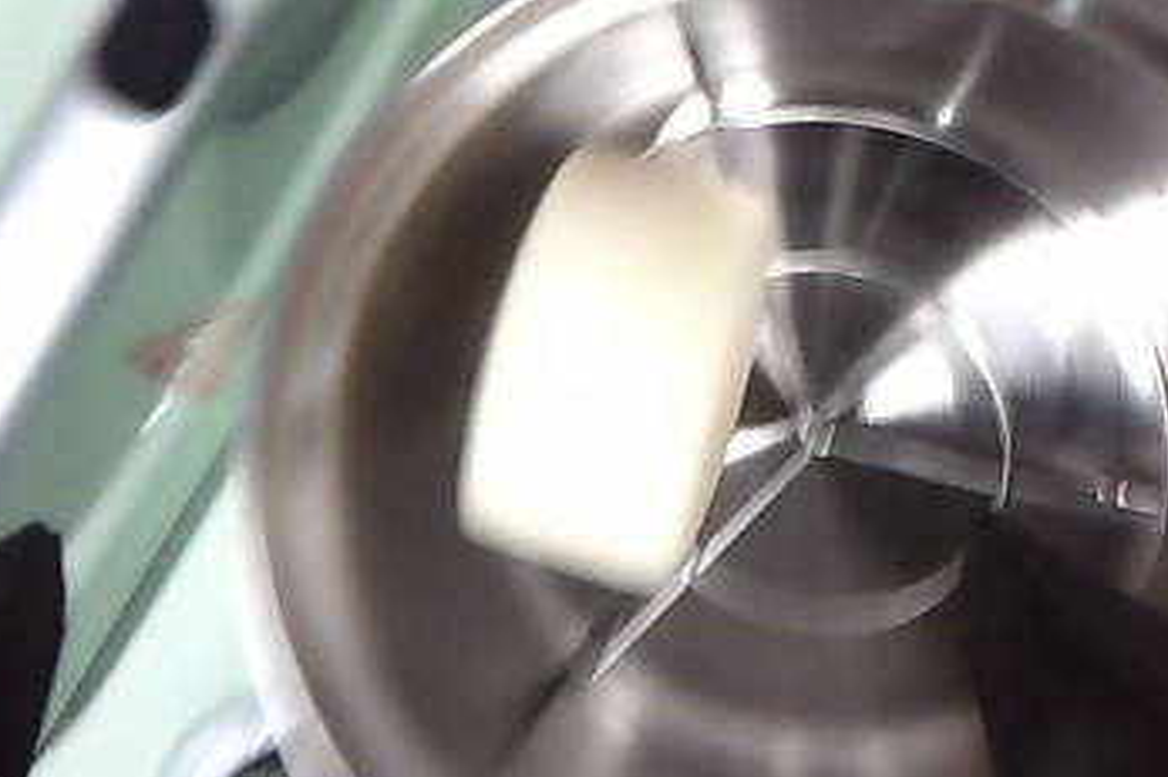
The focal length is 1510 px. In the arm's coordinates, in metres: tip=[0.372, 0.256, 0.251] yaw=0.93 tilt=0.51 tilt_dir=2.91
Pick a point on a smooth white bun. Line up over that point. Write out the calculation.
Smooth white bun: at (614, 361)
Spot straight below the gripper: (651, 480)
Error right in the image ≈ -0.005 m
Error up in the image ≈ 0.016 m
Image right, in the arm's axes = (cos(yaw), sin(yaw)) = (cos(0.93), sin(0.93)) = (0.598, 0.802)
Image up, in the arm's axes = (-sin(yaw), cos(yaw)) = (-0.802, 0.598)
Move = error right * image right + error up * image up = -0.005 * (0.598, 0.802) + 0.016 * (-0.802, 0.598) = (-0.016, 0.006) m
Target = tip + move = (0.372, 0.256) + (-0.016, 0.006) = (0.356, 0.262) m
Length of the move = sqrt((-0.016)^2 + 0.006^2) = 0.017 m
Already lined up (within 0.02 m)? 0.017 < 0.02, so yes
